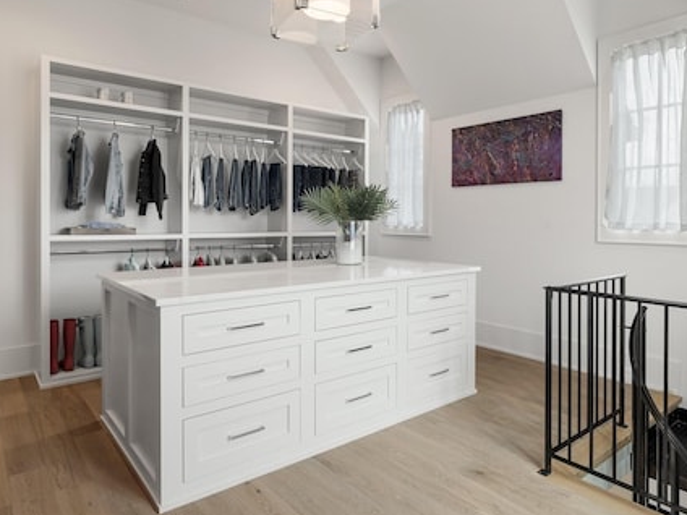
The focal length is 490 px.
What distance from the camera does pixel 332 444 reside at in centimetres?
250

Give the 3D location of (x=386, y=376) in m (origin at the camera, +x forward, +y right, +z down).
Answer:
(2.72, 0.25, 0.65)

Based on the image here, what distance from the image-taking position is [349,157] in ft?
17.4

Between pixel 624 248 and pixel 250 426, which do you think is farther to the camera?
pixel 624 248

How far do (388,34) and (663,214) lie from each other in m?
2.77

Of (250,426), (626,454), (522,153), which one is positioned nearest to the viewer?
(250,426)

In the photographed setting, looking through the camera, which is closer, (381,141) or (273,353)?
(273,353)

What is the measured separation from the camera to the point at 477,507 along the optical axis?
2008 millimetres

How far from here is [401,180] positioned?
529 cm

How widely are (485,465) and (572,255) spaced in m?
2.08

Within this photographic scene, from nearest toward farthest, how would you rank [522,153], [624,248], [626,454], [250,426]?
1. [250,426]
2. [626,454]
3. [624,248]
4. [522,153]

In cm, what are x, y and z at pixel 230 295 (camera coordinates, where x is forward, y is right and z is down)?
(212, -47, 16)

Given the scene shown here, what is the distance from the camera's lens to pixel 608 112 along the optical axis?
3415mm

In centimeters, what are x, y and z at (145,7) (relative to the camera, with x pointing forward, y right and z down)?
(409, -165, -211)

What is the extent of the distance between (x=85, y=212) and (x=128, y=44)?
1.42 meters

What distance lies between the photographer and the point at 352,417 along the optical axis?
258 cm

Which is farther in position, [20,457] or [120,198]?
[120,198]

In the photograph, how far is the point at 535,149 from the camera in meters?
3.92

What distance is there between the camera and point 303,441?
241cm

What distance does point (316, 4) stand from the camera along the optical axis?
2.16m

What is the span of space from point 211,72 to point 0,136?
170cm

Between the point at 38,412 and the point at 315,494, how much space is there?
1927mm

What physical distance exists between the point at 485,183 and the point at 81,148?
330cm
